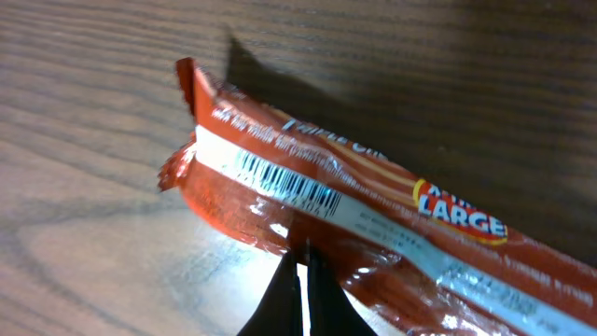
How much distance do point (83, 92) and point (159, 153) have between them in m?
0.040

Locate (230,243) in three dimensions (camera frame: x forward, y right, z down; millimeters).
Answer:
(123, -26, 31)

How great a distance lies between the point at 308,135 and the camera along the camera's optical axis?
0.088 m

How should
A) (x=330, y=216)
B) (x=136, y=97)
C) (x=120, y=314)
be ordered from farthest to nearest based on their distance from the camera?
1. (x=120, y=314)
2. (x=136, y=97)
3. (x=330, y=216)

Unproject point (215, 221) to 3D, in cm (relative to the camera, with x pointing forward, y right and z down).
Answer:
(9.7, -2.6, 1.8)

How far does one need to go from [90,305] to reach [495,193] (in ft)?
0.603

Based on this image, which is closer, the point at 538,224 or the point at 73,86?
the point at 538,224

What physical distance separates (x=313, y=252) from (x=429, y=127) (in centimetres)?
5.5

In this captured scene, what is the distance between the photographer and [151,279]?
0.136m

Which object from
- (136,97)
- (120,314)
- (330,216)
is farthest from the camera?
(120,314)

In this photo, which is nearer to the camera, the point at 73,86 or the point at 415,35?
the point at 415,35

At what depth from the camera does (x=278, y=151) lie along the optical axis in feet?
0.282

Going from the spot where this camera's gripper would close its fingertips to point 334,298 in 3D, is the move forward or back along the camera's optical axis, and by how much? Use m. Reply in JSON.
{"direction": "back", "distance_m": 0.030}

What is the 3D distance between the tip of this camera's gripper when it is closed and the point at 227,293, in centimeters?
4.9

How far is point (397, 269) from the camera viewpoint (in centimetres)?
8.6

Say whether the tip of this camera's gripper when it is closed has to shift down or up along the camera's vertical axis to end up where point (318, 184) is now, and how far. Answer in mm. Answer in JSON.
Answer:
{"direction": "up", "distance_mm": 30}

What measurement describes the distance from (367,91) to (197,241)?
0.090 m

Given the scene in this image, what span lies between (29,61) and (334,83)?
12.6 centimetres

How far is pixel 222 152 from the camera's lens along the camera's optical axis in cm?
8.9

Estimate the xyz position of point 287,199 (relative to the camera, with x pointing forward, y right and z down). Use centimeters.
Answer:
(8.7, -0.2, 0.9)

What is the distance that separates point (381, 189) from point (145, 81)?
0.315 feet

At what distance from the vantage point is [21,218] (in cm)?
14.4

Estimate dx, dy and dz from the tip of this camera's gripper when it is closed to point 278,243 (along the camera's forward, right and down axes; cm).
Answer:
(-0.2, -0.5, -1.1)

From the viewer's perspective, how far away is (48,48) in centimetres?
12.1

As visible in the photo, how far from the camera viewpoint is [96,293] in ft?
0.476

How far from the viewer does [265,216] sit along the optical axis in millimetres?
91

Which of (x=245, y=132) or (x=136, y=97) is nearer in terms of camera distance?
(x=245, y=132)
